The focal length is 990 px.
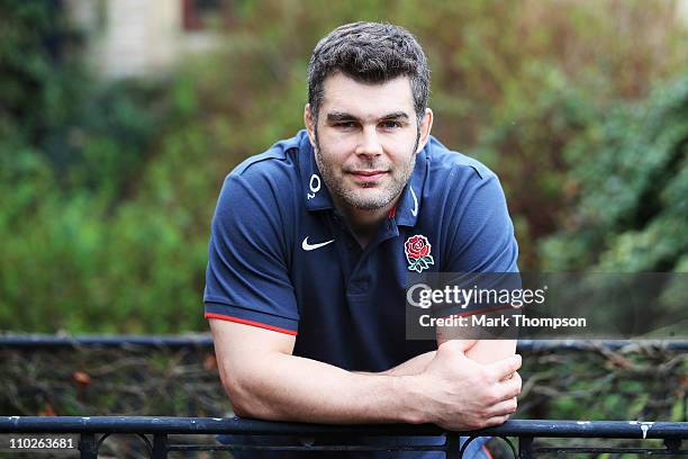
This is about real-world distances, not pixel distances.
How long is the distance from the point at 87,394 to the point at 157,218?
4.97 meters

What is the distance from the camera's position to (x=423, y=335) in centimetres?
289

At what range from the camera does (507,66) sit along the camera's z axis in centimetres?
801

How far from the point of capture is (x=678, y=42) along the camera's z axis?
24.0 ft

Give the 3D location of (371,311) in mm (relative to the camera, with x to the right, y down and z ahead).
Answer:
(80, 235, 2863)

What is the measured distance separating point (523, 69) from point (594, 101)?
0.85 meters

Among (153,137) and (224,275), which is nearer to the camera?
(224,275)

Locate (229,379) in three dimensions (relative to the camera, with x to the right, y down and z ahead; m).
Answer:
(-0.30, 0.40, 2.64)

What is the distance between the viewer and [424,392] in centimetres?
244

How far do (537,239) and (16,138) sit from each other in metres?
7.45

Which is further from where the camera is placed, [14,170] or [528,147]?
[14,170]

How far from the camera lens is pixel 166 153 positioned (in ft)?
38.4

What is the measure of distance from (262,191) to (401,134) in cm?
43

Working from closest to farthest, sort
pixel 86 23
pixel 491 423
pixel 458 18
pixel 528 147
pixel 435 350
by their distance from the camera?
1. pixel 491 423
2. pixel 435 350
3. pixel 528 147
4. pixel 458 18
5. pixel 86 23

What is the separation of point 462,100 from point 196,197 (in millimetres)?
2942

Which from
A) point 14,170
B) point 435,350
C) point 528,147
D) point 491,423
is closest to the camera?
point 491,423

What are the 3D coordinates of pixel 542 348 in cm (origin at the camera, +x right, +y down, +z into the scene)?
(74, 44, 370)

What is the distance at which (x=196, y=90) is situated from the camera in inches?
499

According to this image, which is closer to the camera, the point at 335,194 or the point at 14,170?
the point at 335,194

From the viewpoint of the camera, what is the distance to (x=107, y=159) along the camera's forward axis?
1233cm

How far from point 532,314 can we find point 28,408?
7.58 feet

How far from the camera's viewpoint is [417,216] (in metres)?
2.86

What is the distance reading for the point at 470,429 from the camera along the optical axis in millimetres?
2441
